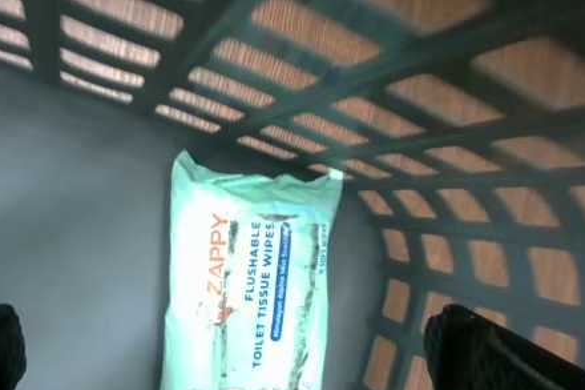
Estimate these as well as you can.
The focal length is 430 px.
fingertips to the pale green wipes pack along approach axis	61 mm
